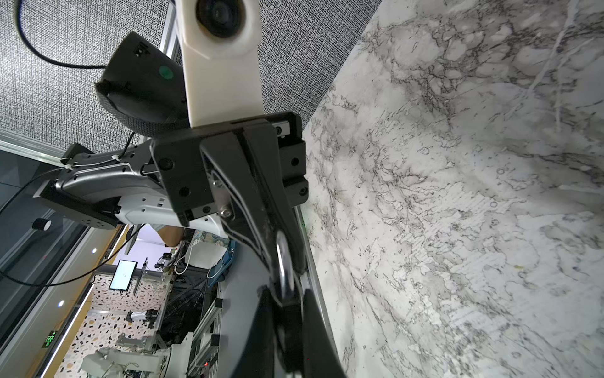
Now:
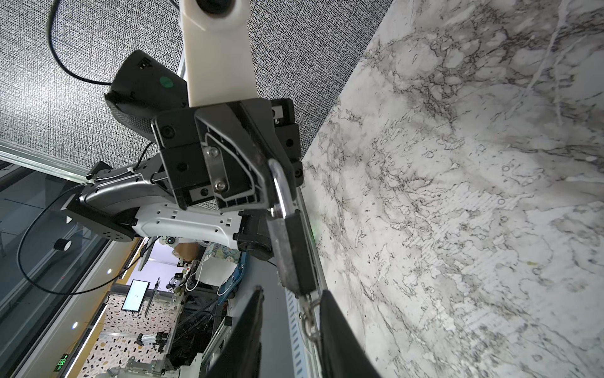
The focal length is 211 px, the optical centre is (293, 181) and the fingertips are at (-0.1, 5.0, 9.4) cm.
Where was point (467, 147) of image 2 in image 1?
[464, 146]
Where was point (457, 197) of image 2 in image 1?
[450, 196]
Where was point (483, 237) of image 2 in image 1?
[473, 238]
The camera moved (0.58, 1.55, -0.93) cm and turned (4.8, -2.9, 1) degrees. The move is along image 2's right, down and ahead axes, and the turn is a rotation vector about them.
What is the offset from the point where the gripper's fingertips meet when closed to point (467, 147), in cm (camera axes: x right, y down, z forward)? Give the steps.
Same point in image 1: (464, 146)
Lens distortion: small
Without the rotation = (464, 146) rotated by (-4.8, 2.9, -1) degrees = (480, 160)
Parallax in x = 480 - 467 = 13 px
Pixels from centre = 480 - 293 = 187 px
Depth = (focal length * move right - pixels from centre * move ahead) / parallax = (211 * 0.58 - 187 * (-0.93)) / 13 = (122.38 - (-173.91)) / 13 = 296.29 / 13 = 22.8 cm
Right of the camera ~ 18.9 cm
Down from the camera ~ -3.4 cm
Offset = (right, down, depth) - fingertips = (18.9, -3.4, 22.8) - (-0.1, 5.0, 9.4) = (19.0, -8.4, 13.4) cm
If I closed now, would that point be between the fingertips? no
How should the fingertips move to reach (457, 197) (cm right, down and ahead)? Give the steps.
Same point in image 1: (450, 196)
Lens distortion: small
Without the rotation = (450, 196) rotated by (-4.8, 2.9, -1) degrees = (469, 212)
Parallax in y = 212 - 197 = 15 px
Pixels from centre = 212 - 181 = 31 px
Depth = (focal length * move down - pixels from centre * move ahead) / parallax = (211 * 1.55 - 31 * (-0.93)) / 15 = (327.05 - (-28.83)) / 15 = 355.88 / 15 = 23.7 cm
Right of the camera = (x - centre x) * depth / focal length = (457 - 293) * 23.7 / 211 = 18.4 cm
Down from the camera = (y - centre y) * depth / focal length = (197 - 181) * 23.7 / 211 = 1.8 cm
Offset = (right, down, depth) - fingertips = (18.4, 1.8, 23.7) - (-0.1, 5.0, 9.4) = (18.5, -3.2, 14.3) cm
If I closed now, would that point be between the fingertips? no
